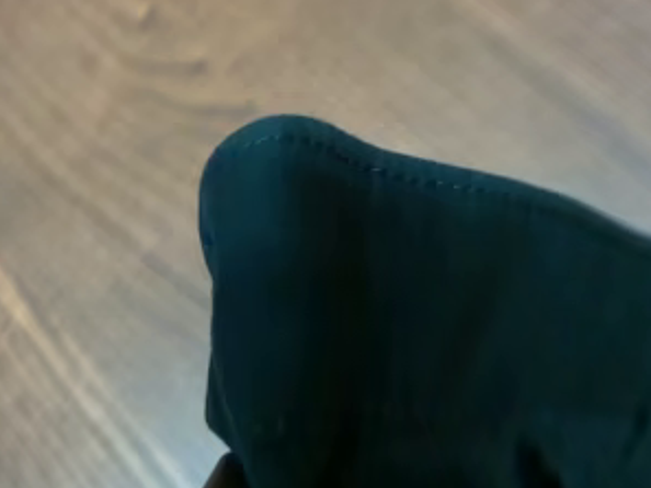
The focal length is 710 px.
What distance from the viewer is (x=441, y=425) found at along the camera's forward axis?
0.839ft

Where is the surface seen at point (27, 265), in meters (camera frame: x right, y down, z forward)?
(-0.124, 0.009, 0.287)

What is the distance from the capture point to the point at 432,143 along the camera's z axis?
0.934 ft

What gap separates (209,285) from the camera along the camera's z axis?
0.911 ft

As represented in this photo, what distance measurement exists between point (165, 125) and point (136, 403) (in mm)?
115

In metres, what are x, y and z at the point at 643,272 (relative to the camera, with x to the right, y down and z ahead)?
(0.115, 0.010, 0.268)

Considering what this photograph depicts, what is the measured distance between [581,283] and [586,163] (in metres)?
0.047

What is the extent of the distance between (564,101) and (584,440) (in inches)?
5.03

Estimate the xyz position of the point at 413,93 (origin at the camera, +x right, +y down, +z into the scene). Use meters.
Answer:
(0.035, -0.061, 0.291)

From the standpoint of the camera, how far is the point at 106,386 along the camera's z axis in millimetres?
272

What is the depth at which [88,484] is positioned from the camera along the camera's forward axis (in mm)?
264

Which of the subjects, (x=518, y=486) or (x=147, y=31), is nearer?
(x=518, y=486)

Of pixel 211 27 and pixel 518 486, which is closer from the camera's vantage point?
pixel 518 486

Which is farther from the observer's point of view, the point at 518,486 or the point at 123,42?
the point at 123,42

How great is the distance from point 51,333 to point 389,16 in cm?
19.1

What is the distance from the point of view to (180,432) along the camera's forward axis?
10.47 inches

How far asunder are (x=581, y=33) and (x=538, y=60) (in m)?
0.020

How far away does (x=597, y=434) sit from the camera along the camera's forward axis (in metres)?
0.256

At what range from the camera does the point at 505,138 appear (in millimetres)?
283

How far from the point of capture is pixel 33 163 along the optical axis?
11.71 inches

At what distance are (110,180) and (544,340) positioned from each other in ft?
0.597
